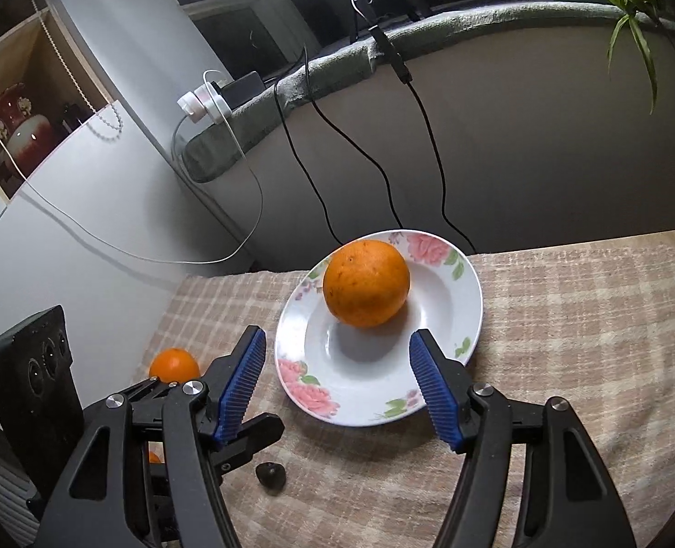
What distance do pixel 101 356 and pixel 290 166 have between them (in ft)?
1.547

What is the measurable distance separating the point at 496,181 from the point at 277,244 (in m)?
0.440

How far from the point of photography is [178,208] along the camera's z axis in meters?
0.509

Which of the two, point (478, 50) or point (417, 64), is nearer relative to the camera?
point (478, 50)

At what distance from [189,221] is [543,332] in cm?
61.2

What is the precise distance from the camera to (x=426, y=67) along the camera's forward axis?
22.1 cm

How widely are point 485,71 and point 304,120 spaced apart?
8.97 inches

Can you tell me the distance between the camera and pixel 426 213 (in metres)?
0.380

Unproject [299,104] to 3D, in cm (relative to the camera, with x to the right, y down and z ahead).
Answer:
(-4.5, -20.3, 29.2)

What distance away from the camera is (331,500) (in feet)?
0.522

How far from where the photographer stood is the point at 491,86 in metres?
0.209

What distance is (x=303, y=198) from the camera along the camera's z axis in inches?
17.54

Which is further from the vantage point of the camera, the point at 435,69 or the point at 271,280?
the point at 271,280

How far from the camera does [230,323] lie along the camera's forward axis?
1.147 ft

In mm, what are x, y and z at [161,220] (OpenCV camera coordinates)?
(-352, -103, 478)

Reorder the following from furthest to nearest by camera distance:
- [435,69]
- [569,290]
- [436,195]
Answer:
[436,195], [435,69], [569,290]

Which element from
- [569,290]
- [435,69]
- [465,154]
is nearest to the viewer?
[569,290]

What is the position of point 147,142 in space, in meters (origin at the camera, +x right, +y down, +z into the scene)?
(-0.388, -0.263, 0.432)

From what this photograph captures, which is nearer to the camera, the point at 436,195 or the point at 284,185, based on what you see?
the point at 436,195

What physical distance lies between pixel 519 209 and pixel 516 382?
0.843ft

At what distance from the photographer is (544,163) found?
24.8 cm

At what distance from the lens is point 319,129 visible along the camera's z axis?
1.074 ft

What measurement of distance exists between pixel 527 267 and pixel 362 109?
0.244 m
